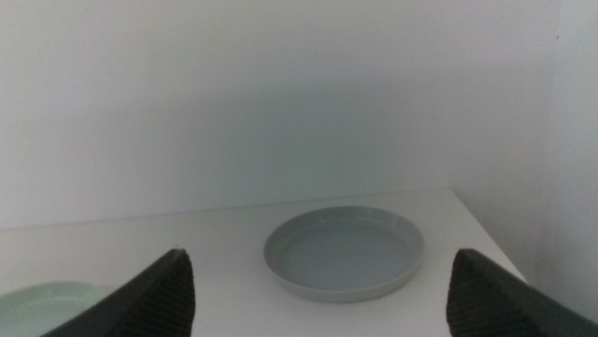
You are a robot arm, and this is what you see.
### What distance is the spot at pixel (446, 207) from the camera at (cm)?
59.6 centimetres

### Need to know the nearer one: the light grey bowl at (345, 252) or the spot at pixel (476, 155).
the light grey bowl at (345, 252)

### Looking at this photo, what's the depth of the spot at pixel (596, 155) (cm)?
50.7 centimetres

